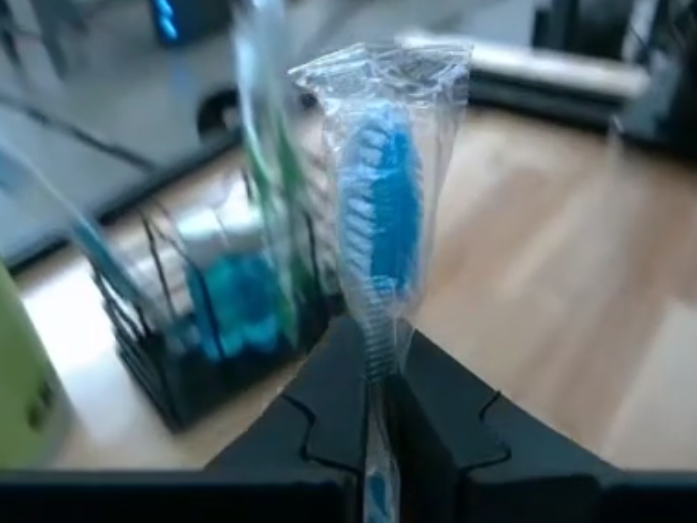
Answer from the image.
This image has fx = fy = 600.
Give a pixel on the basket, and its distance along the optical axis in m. column 206, row 331, 0.348 m
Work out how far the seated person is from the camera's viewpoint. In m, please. I don't see a seated person.
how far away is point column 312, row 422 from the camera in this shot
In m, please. About 0.068 m from the camera.
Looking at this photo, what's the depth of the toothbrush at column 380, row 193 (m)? 0.096 m from the camera.
